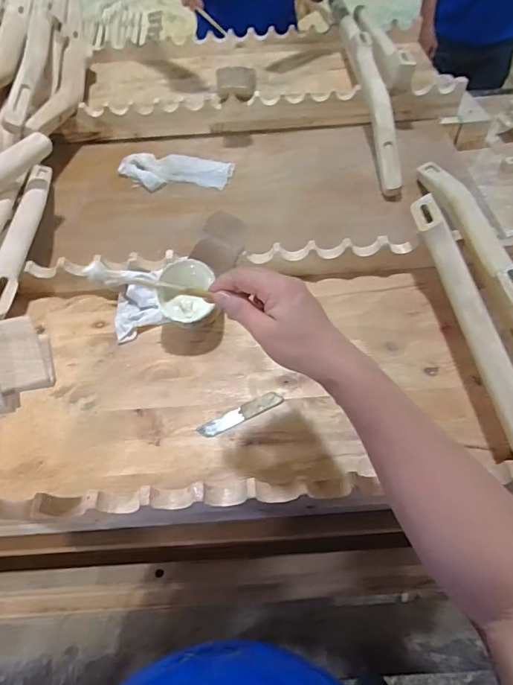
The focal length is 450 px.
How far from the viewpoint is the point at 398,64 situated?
0.82 metres

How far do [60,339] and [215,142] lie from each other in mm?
541

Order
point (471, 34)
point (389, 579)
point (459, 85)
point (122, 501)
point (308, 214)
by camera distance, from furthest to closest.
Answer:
1. point (471, 34)
2. point (459, 85)
3. point (308, 214)
4. point (389, 579)
5. point (122, 501)

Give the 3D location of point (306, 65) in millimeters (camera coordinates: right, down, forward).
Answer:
(116, -641, 1031)

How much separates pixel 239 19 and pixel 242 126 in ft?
1.21

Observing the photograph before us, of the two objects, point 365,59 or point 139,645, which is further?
point 365,59

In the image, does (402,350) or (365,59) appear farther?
(365,59)

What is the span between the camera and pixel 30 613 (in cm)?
55.8

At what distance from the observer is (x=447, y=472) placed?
317 millimetres

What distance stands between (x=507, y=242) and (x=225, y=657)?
59.3 cm

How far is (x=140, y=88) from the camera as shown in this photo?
1.02 m

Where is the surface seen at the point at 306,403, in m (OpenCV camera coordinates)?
(0.059, 0.071, 0.522)

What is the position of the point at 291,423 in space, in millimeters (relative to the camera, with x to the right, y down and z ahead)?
(40, 92, 506)

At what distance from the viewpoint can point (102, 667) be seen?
21.32 inches

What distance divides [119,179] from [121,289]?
0.34 meters

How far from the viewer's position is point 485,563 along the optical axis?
0.957ft

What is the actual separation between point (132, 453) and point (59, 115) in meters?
0.68

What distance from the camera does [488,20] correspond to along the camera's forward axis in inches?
54.38

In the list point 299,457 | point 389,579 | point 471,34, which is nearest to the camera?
point 299,457

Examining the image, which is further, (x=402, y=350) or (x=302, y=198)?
(x=302, y=198)

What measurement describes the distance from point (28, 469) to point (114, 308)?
0.774ft

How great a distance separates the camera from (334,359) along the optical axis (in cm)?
34.8

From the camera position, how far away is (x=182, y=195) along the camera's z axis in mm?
813
